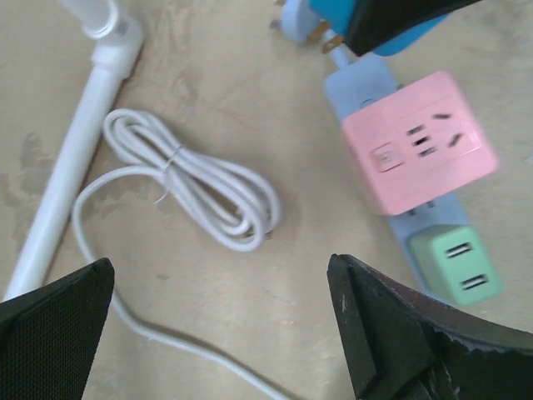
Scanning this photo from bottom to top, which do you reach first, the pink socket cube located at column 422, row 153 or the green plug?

the green plug

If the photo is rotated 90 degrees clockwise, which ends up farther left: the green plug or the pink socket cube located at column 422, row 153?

the green plug

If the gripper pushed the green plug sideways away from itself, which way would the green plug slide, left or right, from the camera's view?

right

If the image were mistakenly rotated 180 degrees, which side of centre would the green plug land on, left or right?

left

